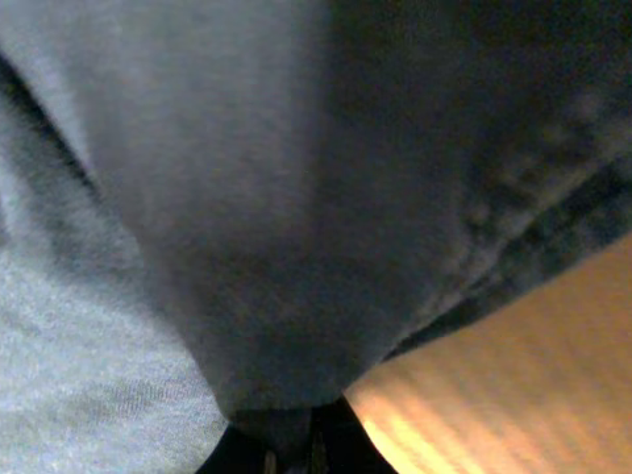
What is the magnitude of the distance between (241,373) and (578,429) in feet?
0.26

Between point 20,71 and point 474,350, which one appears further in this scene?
point 474,350

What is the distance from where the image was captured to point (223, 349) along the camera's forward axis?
0.08 metres

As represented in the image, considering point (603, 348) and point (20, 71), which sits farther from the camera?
point (603, 348)

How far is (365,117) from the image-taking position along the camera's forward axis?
0.07 metres

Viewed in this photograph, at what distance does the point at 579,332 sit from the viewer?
9.0 centimetres

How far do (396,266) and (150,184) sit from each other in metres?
0.04

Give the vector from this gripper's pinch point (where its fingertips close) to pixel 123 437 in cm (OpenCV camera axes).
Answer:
(-4.1, 1.4, 0.5)

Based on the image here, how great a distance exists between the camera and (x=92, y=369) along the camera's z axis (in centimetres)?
8.9

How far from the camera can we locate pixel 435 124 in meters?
0.07

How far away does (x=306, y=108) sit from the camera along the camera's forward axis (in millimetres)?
64

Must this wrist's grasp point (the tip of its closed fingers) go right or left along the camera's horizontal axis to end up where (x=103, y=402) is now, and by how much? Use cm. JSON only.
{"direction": "left", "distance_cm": 4.3}

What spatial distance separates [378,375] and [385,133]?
5.4cm

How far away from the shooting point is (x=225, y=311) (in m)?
0.08

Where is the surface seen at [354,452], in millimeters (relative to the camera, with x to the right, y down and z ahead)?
(5, 30, 60)

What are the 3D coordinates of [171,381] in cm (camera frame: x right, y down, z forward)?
(-3.1, 3.1, 9.0)

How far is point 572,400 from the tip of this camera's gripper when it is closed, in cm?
6.4

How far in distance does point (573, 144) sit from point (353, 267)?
0.134 ft

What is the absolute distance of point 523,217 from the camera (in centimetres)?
7.7

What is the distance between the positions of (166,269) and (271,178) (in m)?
0.03

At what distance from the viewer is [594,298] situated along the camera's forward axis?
8.7 cm

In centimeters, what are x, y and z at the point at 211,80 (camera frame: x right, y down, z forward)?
(-1.5, -2.3, 6.1)

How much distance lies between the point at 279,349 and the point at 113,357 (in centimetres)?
3.6

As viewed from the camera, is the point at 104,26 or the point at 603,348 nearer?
the point at 104,26

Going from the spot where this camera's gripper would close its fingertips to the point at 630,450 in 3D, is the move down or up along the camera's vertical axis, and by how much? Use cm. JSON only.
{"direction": "down", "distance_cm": 1.8}
